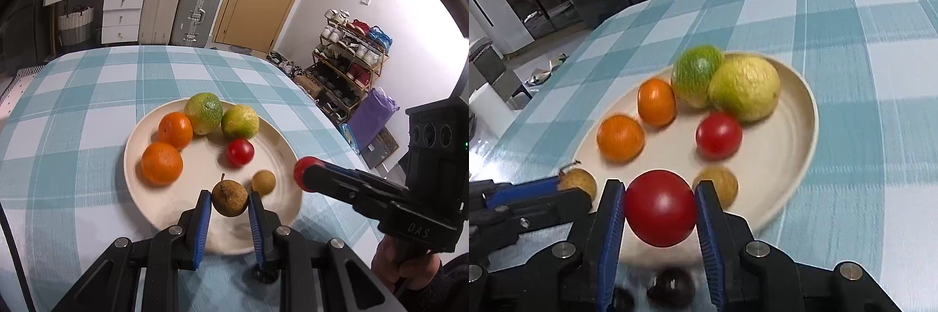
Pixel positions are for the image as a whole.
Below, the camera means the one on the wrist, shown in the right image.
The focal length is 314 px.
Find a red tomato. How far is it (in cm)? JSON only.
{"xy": [661, 214], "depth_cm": 11.5}
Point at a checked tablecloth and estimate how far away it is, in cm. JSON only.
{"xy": [924, 150], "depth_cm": 14.5}
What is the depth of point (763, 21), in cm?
35.3
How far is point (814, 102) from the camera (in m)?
0.18
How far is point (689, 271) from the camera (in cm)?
16.7
